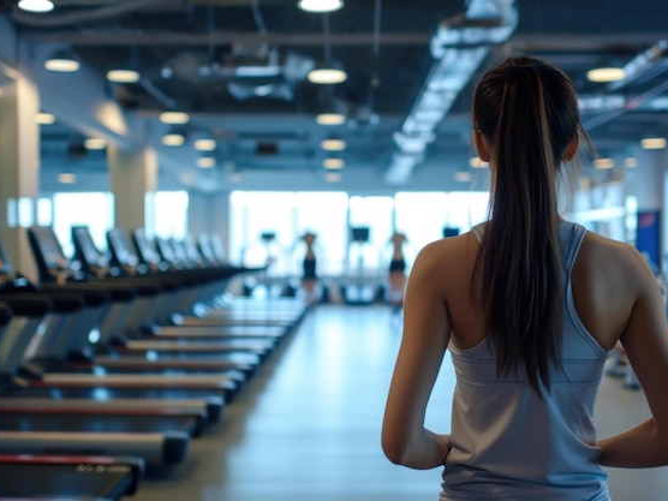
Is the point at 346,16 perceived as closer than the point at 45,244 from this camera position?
No

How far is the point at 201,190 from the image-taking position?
19.2 meters

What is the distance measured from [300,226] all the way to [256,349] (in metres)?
12.8

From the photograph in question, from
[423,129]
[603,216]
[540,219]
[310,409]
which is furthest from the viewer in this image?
[603,216]

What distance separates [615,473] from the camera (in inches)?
156

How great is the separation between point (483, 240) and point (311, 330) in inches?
415

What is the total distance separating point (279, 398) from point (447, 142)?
10.2 m

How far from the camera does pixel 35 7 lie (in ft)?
19.6

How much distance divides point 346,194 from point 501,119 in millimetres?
18946

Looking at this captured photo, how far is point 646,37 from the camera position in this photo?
7939 millimetres

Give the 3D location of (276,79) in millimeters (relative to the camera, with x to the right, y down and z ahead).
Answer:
(-615, -1839, 9662)

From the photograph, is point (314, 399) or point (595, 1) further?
point (595, 1)

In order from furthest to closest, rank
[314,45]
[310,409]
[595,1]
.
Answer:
[314,45], [595,1], [310,409]

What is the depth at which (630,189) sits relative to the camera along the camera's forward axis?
15499 mm

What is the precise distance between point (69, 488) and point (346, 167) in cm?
1677

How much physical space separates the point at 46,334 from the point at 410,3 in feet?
12.7

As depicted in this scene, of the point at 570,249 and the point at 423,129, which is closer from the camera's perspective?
the point at 570,249

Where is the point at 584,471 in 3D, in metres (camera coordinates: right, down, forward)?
(0.30, 0.27, 1.09)

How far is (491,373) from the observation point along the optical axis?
1055 mm

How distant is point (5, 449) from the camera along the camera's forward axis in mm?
3745

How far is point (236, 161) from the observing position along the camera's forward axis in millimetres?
17785

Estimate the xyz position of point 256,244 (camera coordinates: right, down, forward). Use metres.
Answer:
(-1.73, -0.13, 19.97)

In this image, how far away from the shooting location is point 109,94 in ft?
35.5
